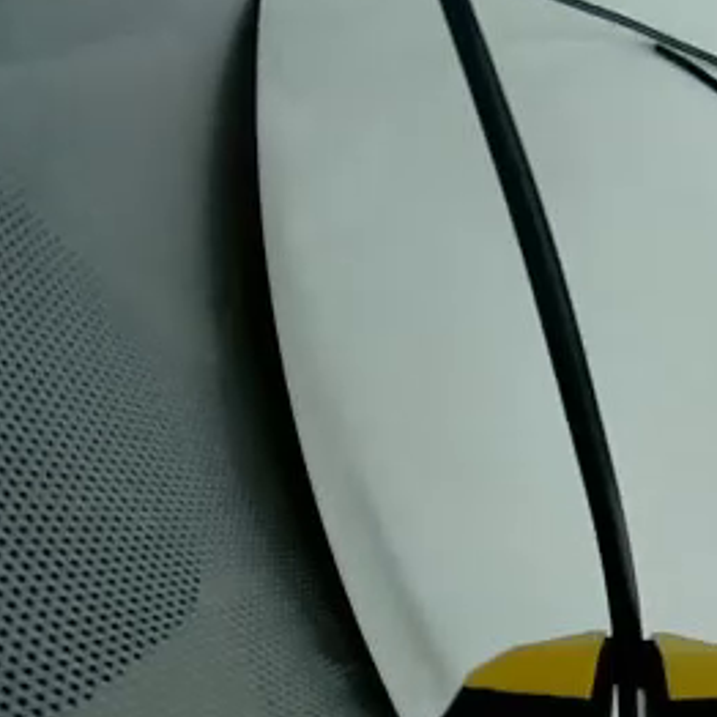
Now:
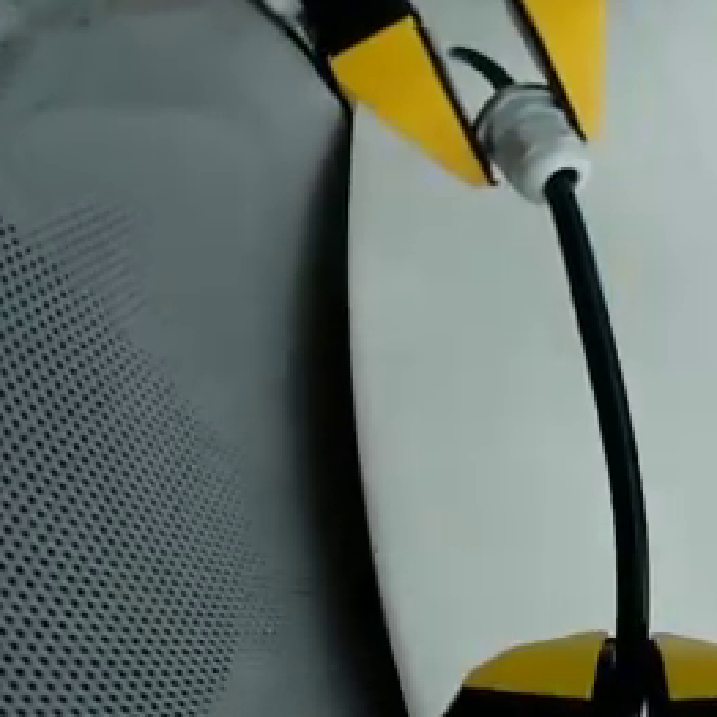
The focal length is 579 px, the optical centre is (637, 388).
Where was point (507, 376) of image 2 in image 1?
[413, 192]
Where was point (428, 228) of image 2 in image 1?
[334, 74]
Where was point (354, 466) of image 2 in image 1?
[267, 298]
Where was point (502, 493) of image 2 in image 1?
[411, 301]
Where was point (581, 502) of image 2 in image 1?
[492, 303]
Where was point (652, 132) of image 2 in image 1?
out of view
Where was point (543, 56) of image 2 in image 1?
out of view
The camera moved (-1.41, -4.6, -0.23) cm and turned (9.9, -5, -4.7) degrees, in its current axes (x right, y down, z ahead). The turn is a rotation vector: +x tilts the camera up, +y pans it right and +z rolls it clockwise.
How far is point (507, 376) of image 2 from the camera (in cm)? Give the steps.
Same point in image 1: (413, 192)
Lens distortion: too large to triangulate
Estimated depth ≈ 25.2 cm
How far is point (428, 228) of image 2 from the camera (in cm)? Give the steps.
Same point in image 1: (334, 74)
Lens distortion: too large to triangulate
Estimated depth ≈ 27.0 cm
